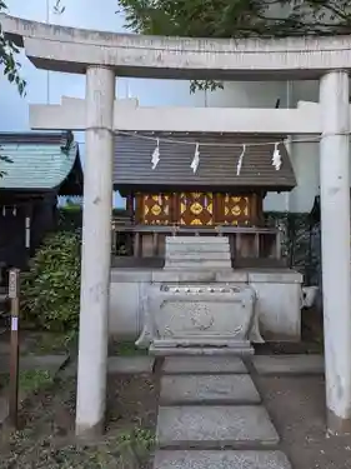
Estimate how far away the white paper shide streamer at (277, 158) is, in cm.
541.4
